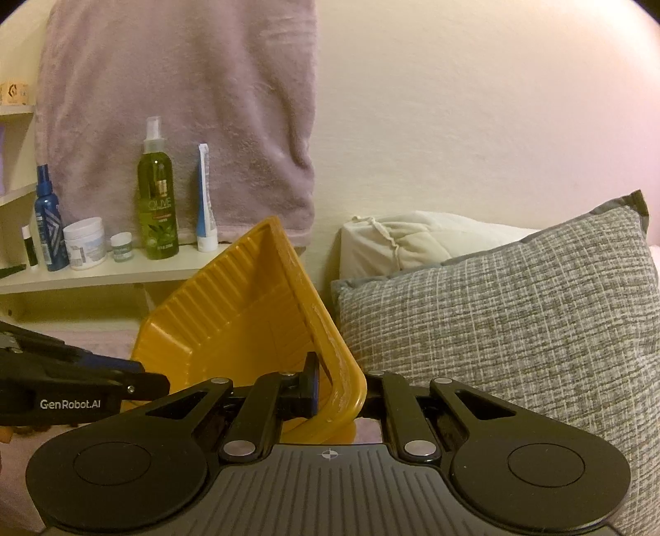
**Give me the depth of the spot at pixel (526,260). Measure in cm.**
25.0 centimeters

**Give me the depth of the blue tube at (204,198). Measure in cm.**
33.5 centimeters

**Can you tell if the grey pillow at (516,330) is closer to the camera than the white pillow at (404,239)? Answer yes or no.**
yes

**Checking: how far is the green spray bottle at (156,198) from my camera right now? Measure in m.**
0.316 meters

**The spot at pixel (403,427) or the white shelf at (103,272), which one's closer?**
the spot at pixel (403,427)

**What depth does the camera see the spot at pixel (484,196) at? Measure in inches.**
20.4 inches

